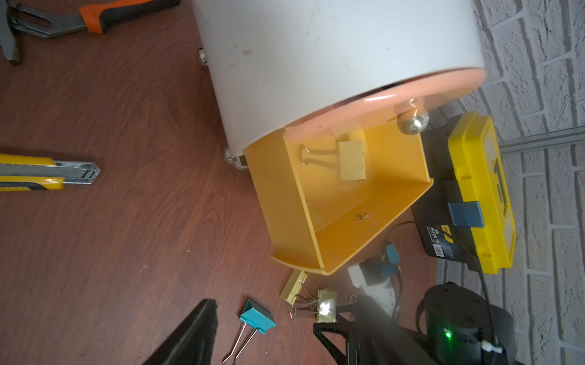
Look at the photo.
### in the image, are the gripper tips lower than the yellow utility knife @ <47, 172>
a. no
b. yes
b.

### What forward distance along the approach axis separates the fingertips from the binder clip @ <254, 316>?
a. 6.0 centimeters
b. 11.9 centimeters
b.

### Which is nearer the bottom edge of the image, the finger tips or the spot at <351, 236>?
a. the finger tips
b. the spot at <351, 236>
a.

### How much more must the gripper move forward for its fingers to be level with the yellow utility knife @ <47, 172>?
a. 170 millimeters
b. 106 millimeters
b.

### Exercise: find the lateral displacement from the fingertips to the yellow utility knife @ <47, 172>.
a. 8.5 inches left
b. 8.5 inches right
a.

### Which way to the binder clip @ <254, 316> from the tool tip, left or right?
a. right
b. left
b.

